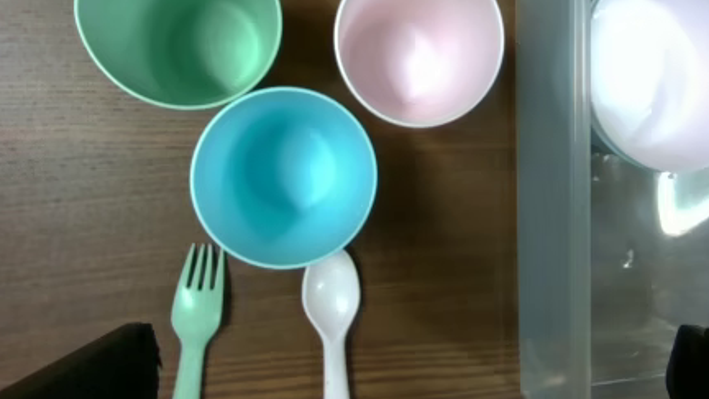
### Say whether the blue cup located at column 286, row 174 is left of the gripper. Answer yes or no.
yes

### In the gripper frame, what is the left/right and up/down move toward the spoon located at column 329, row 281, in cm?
left 5.0cm, down 12.5cm

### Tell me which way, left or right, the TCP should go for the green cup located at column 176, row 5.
left

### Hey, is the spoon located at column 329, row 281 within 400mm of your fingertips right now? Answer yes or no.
yes

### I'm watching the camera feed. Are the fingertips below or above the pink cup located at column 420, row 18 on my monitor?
below

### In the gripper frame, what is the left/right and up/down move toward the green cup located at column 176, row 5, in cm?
left 12.4cm, up 2.4cm

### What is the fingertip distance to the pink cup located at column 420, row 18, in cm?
around 23.5cm

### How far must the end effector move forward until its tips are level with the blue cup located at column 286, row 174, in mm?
around 196mm

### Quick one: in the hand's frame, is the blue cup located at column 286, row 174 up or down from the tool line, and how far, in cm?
down 6.7cm

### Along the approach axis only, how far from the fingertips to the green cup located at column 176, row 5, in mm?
around 210mm

